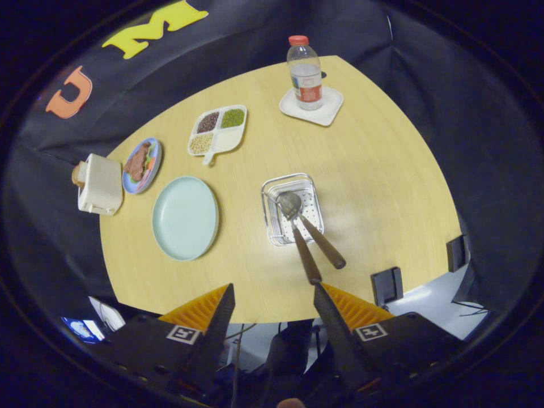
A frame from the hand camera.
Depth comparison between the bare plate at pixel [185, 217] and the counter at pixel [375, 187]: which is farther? The bare plate
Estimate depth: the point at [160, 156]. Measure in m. 0.450m
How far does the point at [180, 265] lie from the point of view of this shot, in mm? 376mm
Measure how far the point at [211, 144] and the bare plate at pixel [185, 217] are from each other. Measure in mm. 206mm
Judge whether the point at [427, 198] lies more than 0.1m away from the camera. Yes
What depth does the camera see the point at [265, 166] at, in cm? 36.5cm
